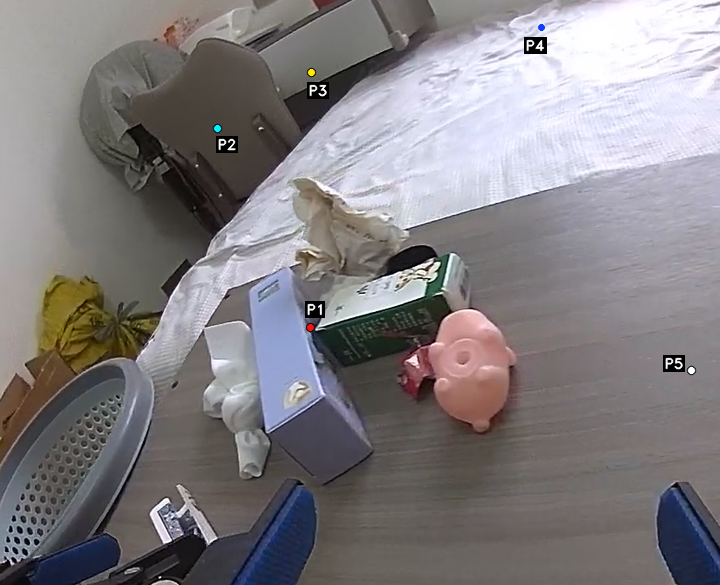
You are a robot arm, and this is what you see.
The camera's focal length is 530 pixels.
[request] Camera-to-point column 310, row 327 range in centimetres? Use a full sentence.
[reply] The z-distance from the camera to point column 310, row 327 is 29.2 cm.
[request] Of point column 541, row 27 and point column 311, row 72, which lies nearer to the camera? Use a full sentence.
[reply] Between point column 541, row 27 and point column 311, row 72, the one more in the foreground is point column 541, row 27.
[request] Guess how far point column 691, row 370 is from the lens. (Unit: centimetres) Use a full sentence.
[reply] Point column 691, row 370 has a depth from the camera of 17.9 cm.
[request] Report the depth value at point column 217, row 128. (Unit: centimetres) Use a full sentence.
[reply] The camera is separated from point column 217, row 128 by 144.8 cm.
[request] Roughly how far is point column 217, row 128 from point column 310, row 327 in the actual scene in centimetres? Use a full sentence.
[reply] The 3D distance between point column 217, row 128 and point column 310, row 327 comes to 131.6 cm.
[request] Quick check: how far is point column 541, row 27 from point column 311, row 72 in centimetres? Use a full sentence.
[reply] The vector from point column 541, row 27 to point column 311, row 72 has a length of 69.5 cm.
